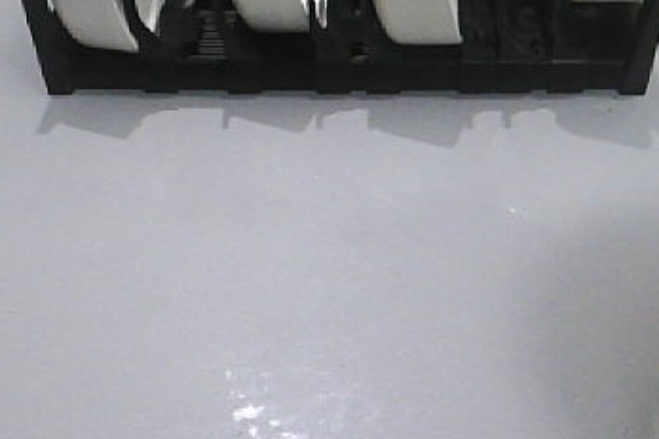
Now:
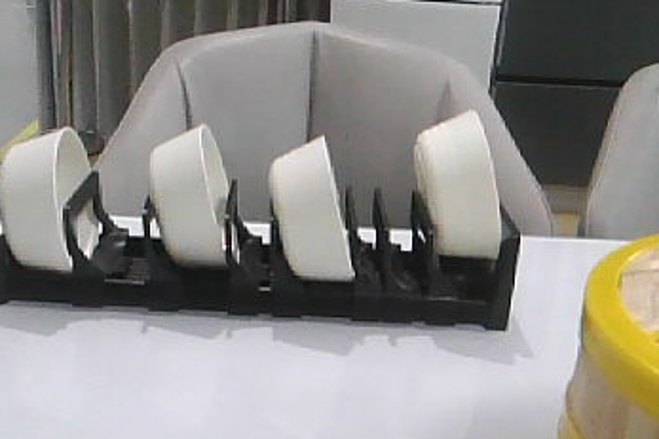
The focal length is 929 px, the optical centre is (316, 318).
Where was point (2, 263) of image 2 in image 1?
[61, 46]
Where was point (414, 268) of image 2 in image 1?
[536, 5]
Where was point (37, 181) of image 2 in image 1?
out of view
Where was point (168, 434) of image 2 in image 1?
[256, 276]
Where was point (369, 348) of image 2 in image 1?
[479, 133]
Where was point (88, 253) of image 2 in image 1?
[153, 22]
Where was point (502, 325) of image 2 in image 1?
[640, 88]
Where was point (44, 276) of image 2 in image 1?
[109, 58]
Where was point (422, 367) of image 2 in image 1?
[540, 159]
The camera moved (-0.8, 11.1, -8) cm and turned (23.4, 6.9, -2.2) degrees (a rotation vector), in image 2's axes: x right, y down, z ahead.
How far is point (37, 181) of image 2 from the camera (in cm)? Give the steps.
In image 1: out of view, so can't triangulate
Depth by eye: about 67.8 cm
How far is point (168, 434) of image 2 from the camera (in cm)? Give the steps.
In image 1: (256, 276)
Lens distortion: small
With the camera's turn undone = (256, 276) rotated by (-23.4, -6.9, 2.2) degrees = (127, 669)
Shift in y = 669 - 434 = 235 px
Pixels from centre = 669 - 318 = 351 px
Depth = (focal length * move down - pixels from centre * move ahead) / shift = (929 * 11.1 - 351 * (-8)) / 235 = (10311.9 - (-2808)) / 235 = 13119.9 / 235 = 55.8 cm
